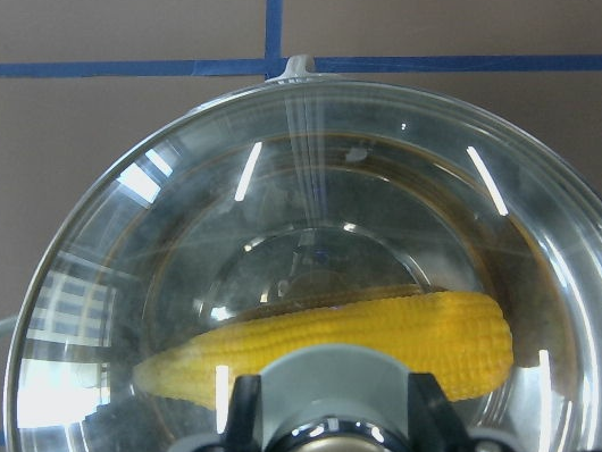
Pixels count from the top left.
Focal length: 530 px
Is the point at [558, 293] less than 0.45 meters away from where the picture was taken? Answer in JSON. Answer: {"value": true}
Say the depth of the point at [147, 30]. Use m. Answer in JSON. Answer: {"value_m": 0.329}
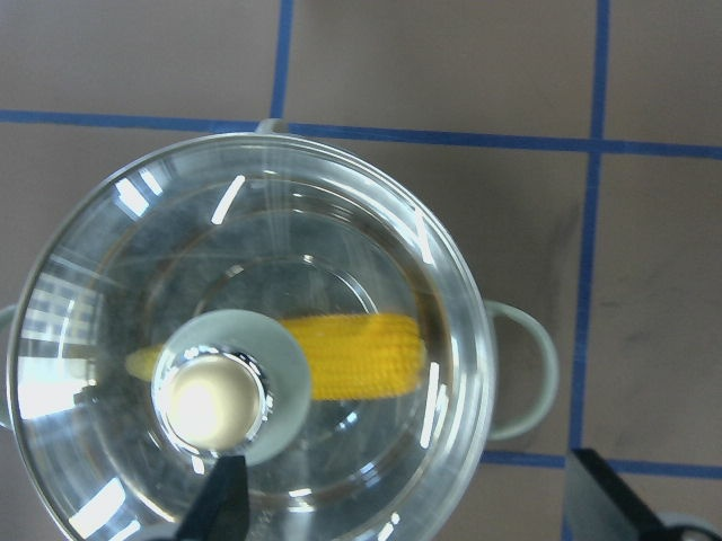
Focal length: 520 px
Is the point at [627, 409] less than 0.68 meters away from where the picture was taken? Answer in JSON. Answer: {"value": true}
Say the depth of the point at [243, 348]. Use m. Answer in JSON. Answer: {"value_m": 0.206}
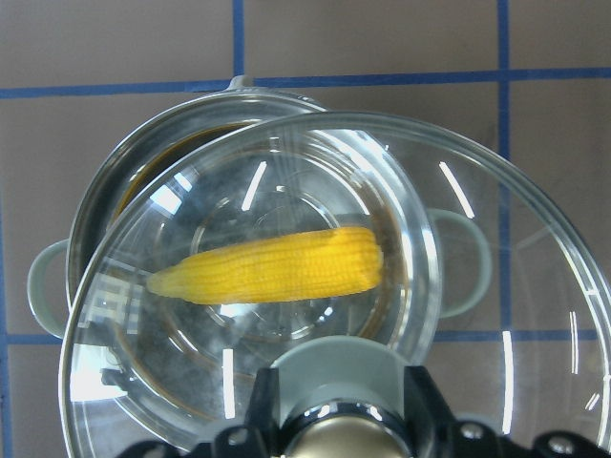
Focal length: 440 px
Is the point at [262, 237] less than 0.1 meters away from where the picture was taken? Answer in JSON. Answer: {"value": false}
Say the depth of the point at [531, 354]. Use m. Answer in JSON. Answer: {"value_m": 0.407}
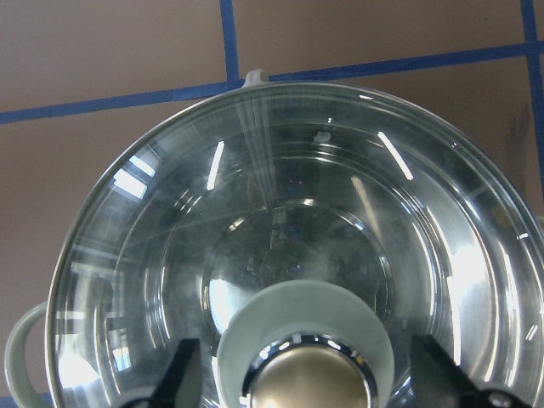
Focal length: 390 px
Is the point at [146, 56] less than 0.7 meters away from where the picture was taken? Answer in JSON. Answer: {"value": true}
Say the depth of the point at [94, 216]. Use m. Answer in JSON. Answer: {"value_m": 0.191}
